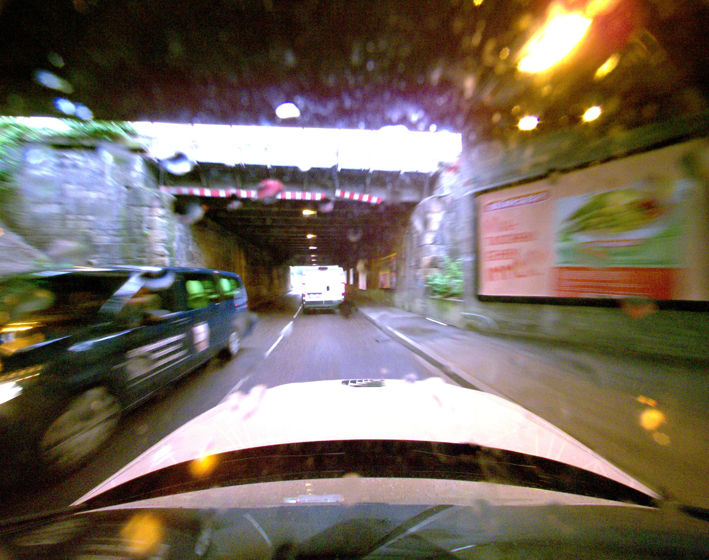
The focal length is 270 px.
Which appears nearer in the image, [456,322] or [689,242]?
[689,242]

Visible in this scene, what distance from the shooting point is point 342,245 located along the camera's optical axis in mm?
22420

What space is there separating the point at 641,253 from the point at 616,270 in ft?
1.41

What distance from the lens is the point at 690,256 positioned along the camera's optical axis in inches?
170

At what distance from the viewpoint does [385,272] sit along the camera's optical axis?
15.4 m

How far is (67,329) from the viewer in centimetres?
237

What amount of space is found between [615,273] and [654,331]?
1113 millimetres

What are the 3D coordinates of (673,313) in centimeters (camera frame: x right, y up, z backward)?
(532, -58, -449)

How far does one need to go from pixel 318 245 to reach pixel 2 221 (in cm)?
1598

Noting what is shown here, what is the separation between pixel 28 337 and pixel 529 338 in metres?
7.66

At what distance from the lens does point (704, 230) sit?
417cm

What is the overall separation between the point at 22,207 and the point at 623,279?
15322 mm

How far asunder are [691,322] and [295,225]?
45.8 feet

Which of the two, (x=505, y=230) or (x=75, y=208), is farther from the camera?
(x=75, y=208)

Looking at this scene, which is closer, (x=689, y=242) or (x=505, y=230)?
(x=689, y=242)

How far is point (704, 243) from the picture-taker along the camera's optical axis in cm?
417

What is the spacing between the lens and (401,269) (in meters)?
12.6

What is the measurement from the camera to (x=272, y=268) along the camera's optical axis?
28566 mm

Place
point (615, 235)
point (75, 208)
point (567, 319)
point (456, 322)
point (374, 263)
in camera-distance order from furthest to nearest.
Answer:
1. point (374, 263)
2. point (75, 208)
3. point (456, 322)
4. point (567, 319)
5. point (615, 235)

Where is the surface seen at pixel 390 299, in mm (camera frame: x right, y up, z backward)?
(1678, -1099, -14419)

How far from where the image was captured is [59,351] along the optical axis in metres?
2.17

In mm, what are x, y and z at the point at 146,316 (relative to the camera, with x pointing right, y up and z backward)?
(-2464, -436, -3070)

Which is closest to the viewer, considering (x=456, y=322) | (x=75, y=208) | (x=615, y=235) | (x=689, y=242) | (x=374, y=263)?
(x=689, y=242)
